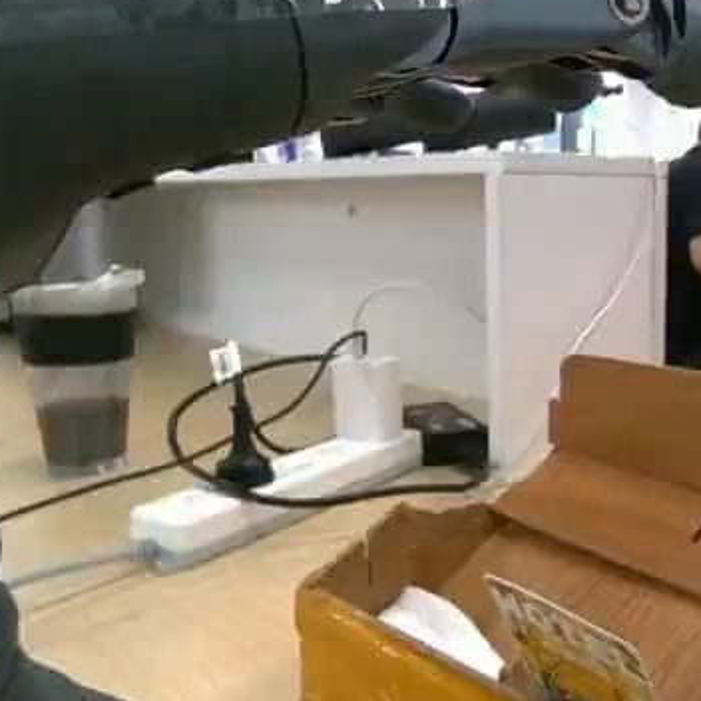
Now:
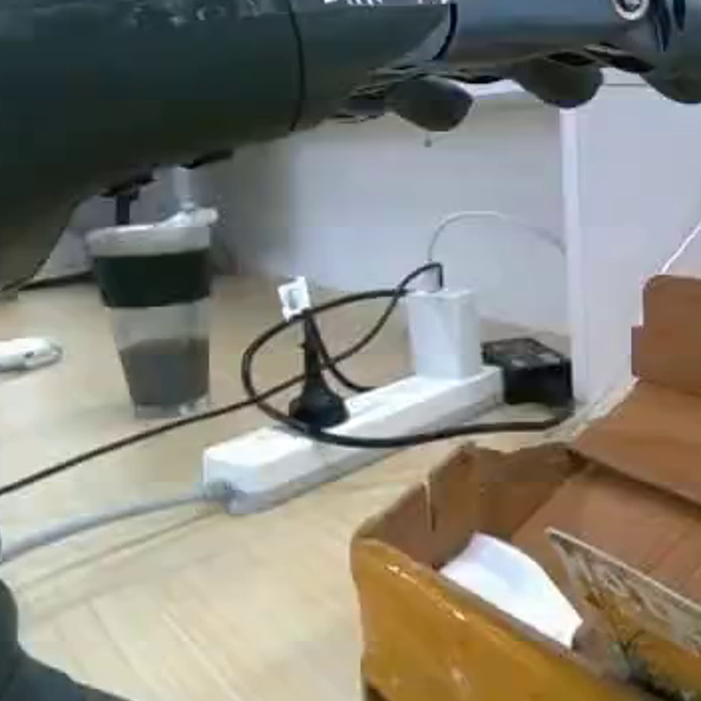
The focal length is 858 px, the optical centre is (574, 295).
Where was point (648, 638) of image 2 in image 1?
[566, 666]
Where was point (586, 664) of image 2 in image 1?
[511, 692]
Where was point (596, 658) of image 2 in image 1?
[520, 687]
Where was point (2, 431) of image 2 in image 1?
out of view
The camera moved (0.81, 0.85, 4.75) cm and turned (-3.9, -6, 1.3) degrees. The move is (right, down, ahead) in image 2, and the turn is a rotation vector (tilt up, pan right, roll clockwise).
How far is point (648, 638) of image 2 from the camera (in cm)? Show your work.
Match in image 1: (566, 666)
Lens distortion: small
With the camera's turn undone = (566, 666) rotated by (3.9, 6, -1.3) degrees = (663, 599)
Disparity in y = 599 - 638 = -39 px
Pixels from centre = 599 - 295 = 304 px
Depth = (focal length · move down - pixels from centre · move ahead) / disparity = (858 · 0.85 - 304 · 4.75) / (-39) = (729.3 - 1444) / (-39) = -714.7 / (-39) = 18.3 cm
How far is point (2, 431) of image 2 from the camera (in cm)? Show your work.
Match in image 1: out of view, so can't triangulate
Estimated depth ≈ 63.9 cm
